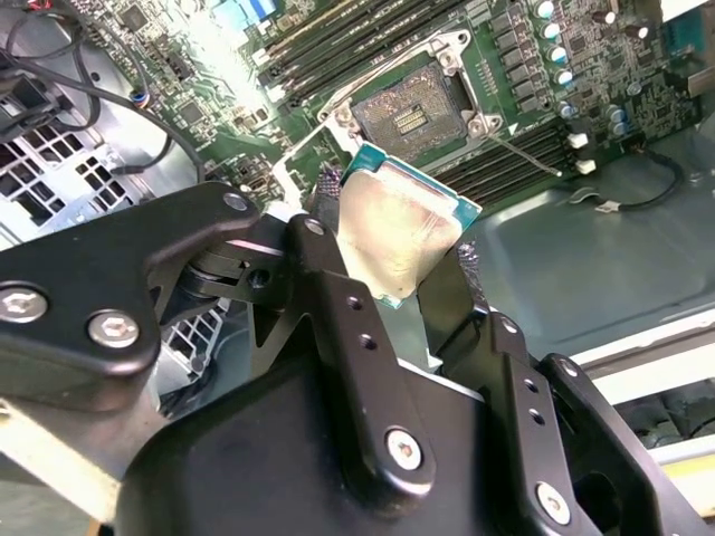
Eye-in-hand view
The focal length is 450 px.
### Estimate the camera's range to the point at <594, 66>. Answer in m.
0.262 meters

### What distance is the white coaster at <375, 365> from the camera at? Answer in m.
I can't answer that: there isn't a white coaster in the photo.

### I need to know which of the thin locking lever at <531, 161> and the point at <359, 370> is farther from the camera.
the thin locking lever at <531, 161>

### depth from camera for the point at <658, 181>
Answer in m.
0.262 meters

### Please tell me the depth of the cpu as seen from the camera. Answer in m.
0.139 meters

